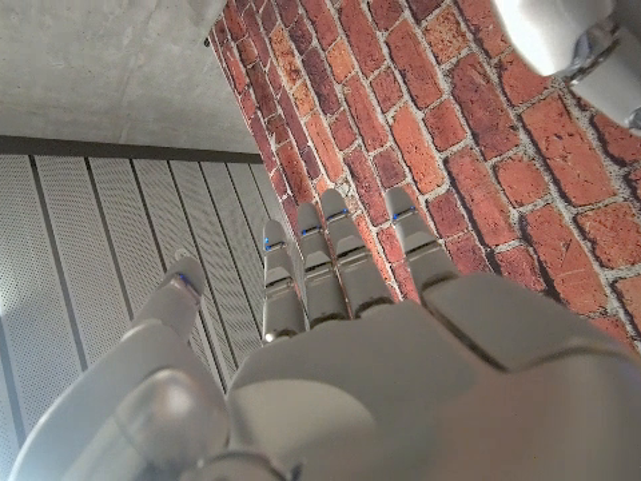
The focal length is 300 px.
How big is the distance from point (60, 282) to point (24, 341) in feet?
0.69

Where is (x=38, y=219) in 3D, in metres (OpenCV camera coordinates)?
(-1.087, -0.075, 1.005)

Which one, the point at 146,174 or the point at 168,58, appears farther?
the point at 146,174

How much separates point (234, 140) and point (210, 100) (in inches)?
15.84

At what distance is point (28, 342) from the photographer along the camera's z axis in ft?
2.85

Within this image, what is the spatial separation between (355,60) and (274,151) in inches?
13.10

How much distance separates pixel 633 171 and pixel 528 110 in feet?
0.55

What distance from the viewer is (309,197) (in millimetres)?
904

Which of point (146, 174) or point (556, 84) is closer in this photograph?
point (556, 84)

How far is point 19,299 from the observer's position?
0.89m

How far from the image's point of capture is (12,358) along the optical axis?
0.83m

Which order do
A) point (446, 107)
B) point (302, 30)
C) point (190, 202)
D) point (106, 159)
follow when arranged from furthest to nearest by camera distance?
point (190, 202) → point (106, 159) → point (302, 30) → point (446, 107)

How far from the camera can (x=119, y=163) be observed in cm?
132.0

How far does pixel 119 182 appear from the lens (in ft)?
4.24

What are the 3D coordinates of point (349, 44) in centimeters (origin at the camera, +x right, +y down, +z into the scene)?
(6.4, -44.1, 75.6)

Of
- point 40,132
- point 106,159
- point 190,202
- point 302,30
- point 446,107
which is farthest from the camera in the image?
point 190,202

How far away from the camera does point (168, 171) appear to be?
150.7 cm

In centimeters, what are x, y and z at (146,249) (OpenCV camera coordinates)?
(-80.9, 3.6, 127.4)

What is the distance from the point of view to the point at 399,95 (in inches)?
27.60

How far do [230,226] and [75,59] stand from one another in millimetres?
953

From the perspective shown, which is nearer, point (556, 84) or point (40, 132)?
point (556, 84)

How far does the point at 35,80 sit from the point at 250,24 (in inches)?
30.12

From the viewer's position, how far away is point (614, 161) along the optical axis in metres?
0.53
